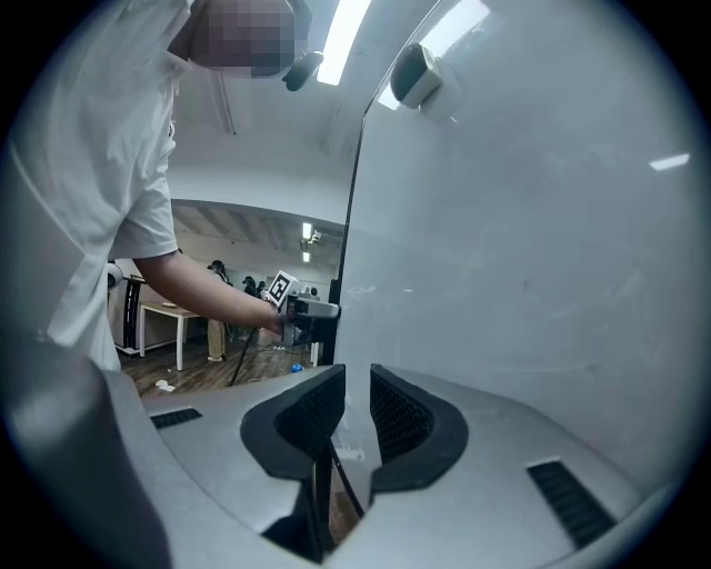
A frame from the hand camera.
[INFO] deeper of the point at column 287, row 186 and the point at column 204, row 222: point at column 204, row 222
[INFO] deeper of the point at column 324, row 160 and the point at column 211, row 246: point at column 211, row 246
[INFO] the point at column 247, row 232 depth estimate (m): 4.39
